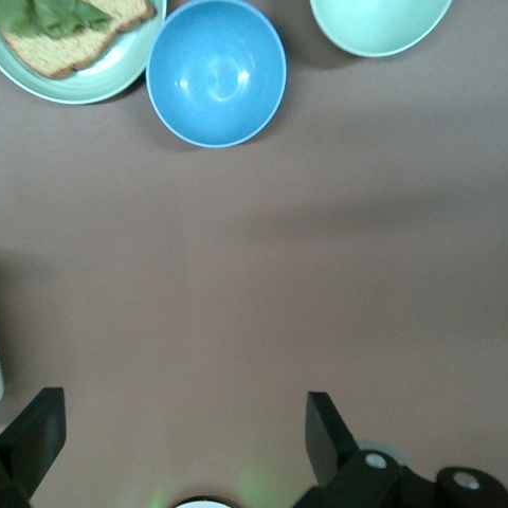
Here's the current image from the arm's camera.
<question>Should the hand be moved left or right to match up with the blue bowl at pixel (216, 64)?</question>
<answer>right</answer>
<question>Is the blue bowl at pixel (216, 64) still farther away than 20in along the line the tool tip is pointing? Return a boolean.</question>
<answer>false</answer>
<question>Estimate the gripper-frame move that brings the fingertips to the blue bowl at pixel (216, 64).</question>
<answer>0.6in to the right / 9.7in up / 11.7in forward</answer>
